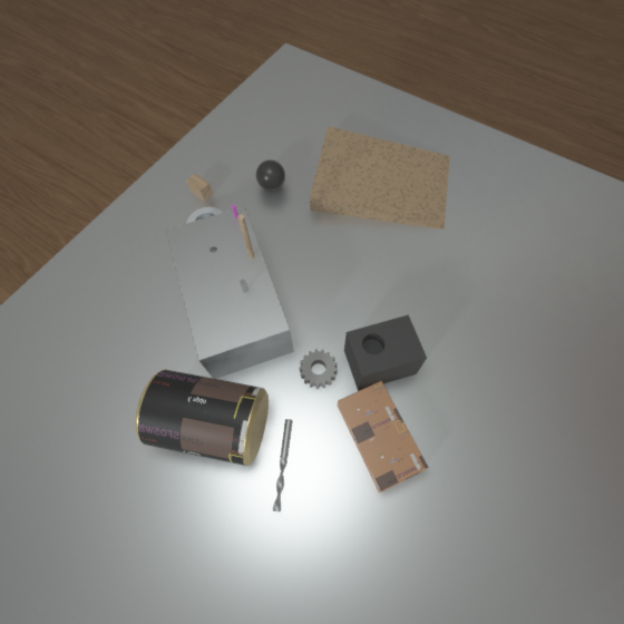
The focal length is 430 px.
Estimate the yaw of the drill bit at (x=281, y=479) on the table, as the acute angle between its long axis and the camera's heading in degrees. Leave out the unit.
9
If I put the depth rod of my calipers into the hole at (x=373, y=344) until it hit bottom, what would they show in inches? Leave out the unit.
0.6
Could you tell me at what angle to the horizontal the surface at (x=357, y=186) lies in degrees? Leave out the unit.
9
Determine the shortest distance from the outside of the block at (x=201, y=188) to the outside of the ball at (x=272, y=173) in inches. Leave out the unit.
2.4
